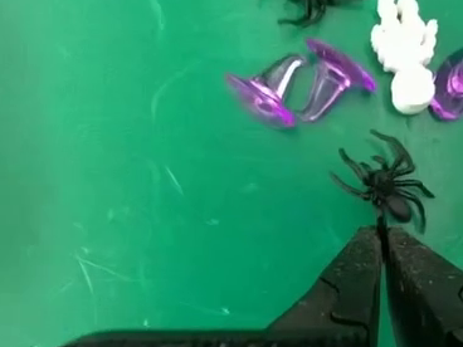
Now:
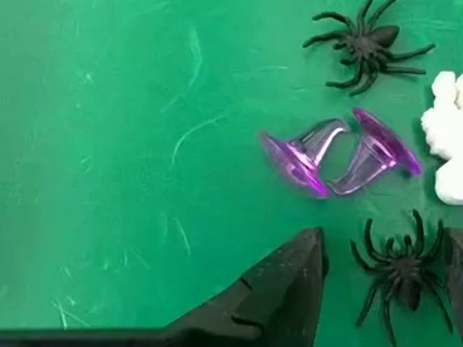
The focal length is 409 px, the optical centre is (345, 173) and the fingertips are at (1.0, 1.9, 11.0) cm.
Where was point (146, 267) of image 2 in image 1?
[146, 212]
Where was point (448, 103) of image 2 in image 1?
[391, 19]
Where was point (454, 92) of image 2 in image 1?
[395, 8]
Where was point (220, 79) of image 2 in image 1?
[183, 33]
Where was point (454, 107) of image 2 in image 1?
[397, 22]
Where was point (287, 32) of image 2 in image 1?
out of view
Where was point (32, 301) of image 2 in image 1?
[54, 255]
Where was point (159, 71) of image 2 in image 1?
[127, 33]
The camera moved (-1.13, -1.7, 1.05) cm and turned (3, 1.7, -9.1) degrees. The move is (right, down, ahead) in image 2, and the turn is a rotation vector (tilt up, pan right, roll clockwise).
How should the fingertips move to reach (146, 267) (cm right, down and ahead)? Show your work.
Match in image 1: (146, 212)
Lens distortion: small
With the camera's turn undone = (146, 212) rotated by (-3, -1.7, 9.1) degrees = (124, 201)
Shift in y = 201 - 267 = -66 px
Pixels from centre = 201 - 173 = 28 px
Depth = (focal length * move down - pixels from centre * move ahead) / shift = (409 * (-1.7) - 28 * 1.05) / (-66) = (-695.3 - 29.4) / (-66) = -724.7 / (-66) = 11.0 cm
Right of the camera = (x - centre x) * depth / focal length = (146 - 345) * 11.0 / 409 = -5.4 cm
Down from the camera = (y - centre y) * depth / focal length = (267 - 173) * 11.0 / 409 = 2.5 cm
From the fingertips = (right, down, depth) - fingertips = (-5.4, 2.5, 11.0) - (1.0, 1.9, 11.0) = (-6.4, 0.6, 0.0) cm
If I closed now, would that point be between the fingertips? no
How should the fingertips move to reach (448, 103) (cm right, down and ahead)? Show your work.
Match in image 1: (391, 19)
Lens distortion: small
With the camera's turn undone = (391, 19) rotated by (-3, -1.7, 9.1) degrees = (400, 51)
Shift in y = 51 - 103 = -52 px
Pixels from centre = 51 - 173 = -122 px
Depth = (focal length * move down - pixels from centre * move ahead) / shift = (409 * (-1.7) - (-122) * 1.05) / (-52) = (-695.3 - (-128.1)) / (-52) = -567.2 / (-52) = 10.9 cm
Right of the camera = (x - centre x) * depth / focal length = (448 - 345) * 10.9 / 409 = 2.7 cm
Down from the camera = (y - centre y) * depth / focal length = (103 - 173) * 10.9 / 409 = -1.9 cm
From the fingertips = (right, down, depth) - fingertips = (2.7, -1.9, 10.9) - (1.0, 1.9, 11.0) = (1.7, -3.8, -0.1) cm
If I closed now, would that point be between the fingertips? no
